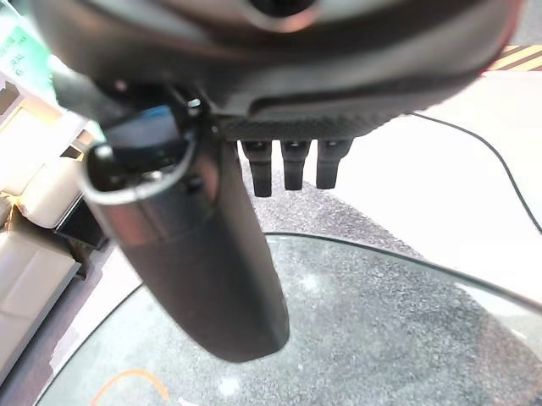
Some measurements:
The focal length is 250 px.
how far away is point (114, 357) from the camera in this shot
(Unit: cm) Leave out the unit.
19

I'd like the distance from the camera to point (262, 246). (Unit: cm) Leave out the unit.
7

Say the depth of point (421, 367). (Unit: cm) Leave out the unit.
15

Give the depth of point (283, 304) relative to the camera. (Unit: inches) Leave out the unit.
3

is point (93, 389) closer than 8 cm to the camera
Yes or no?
no

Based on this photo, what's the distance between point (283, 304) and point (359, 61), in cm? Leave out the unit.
7

